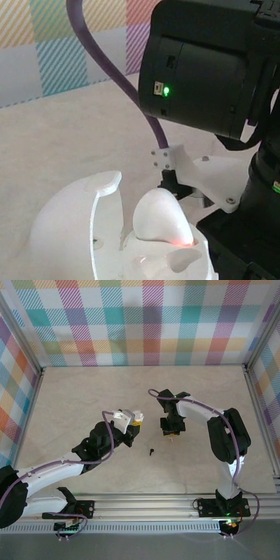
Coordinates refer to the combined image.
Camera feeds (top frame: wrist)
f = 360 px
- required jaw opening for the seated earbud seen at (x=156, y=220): 1.2 centimetres
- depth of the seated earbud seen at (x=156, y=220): 8.4 centimetres
